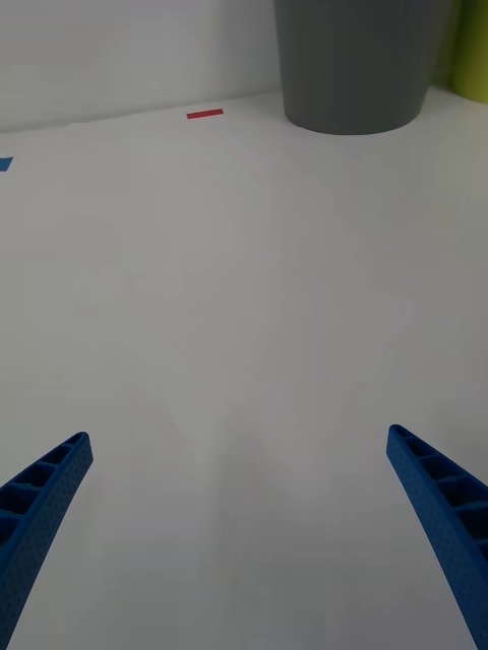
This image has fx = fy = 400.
What is the depth value of the spot at x=329, y=440? Answer: approximately 19 centimetres
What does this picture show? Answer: A white surface seen between two blue gripper fingers, with a dark gray bin, part of a yellow-green bin, and small red and blue strips near the far side.
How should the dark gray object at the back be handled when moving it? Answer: Keep it upright.
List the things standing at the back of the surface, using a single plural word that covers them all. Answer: Bins
Find the distance between the gray bin at pixel x=357, y=61 and the camera. Answer: approximately 37 centimetres
How far is the spot at x=165, y=103 located from the gray bin at pixel x=357, y=61? Answer: approximately 26 centimetres
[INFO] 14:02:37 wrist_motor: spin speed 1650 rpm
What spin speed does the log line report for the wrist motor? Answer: The log reports a spin speed of 1650 rpm.
